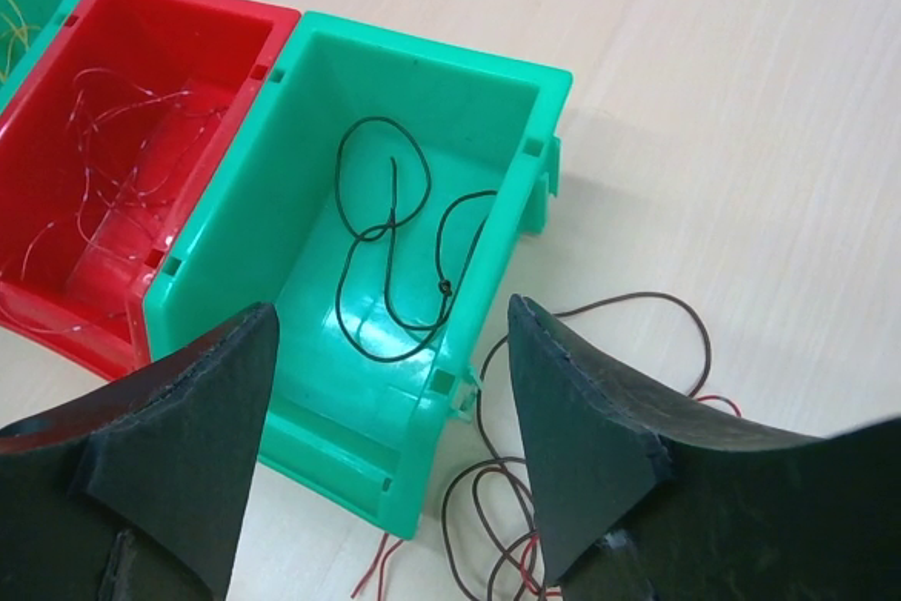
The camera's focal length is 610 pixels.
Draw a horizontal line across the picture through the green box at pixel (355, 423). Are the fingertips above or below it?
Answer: Above.
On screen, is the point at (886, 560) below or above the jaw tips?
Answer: Below.
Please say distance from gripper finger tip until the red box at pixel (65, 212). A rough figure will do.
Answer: 238 millimetres.
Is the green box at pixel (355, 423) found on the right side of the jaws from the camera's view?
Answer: No.
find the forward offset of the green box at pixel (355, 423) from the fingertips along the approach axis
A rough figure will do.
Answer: 28 millimetres.
